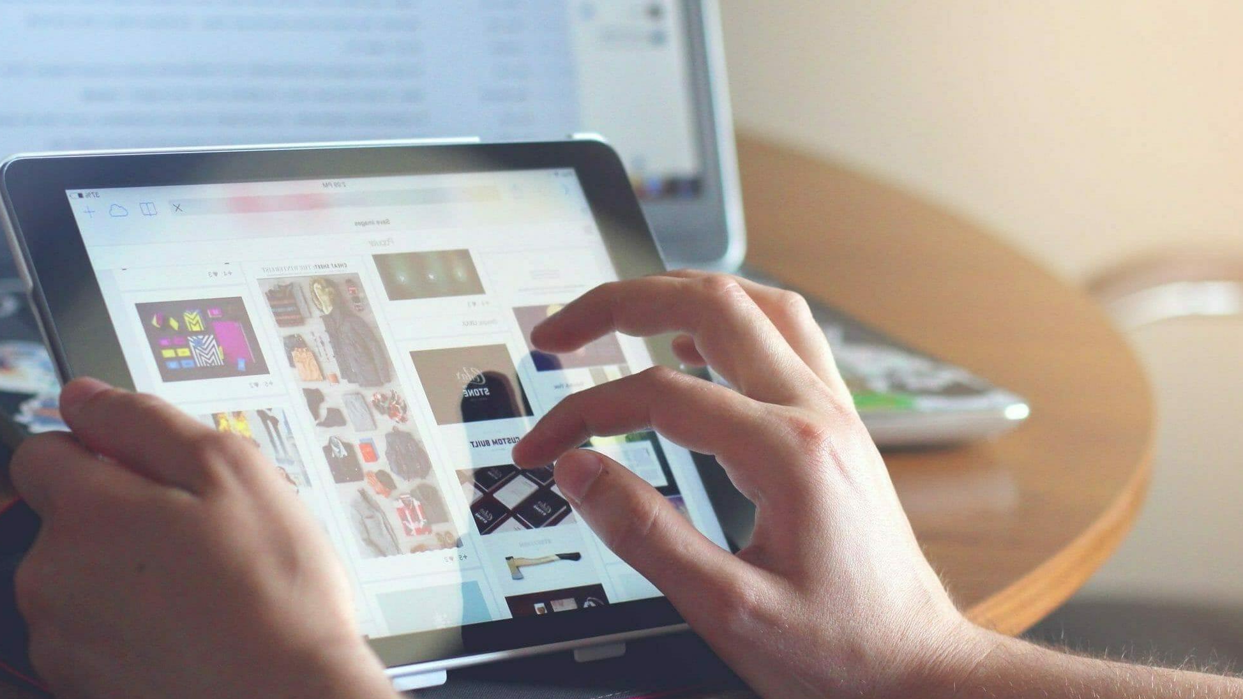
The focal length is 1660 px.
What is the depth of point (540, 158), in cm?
62.7
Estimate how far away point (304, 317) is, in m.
0.551
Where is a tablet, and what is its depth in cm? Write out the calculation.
Position in the image: (375, 359)
Edges: (15, 157), (734, 542)
Size in pixels = √((734 - 15)² + (542 - 157)²) = 816 px
Real size ≈ 27.0 cm
Distance = focal length × real size / size in pixels = 1660 × 27.0 / 816 = 54.9 cm
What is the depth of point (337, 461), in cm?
53.0
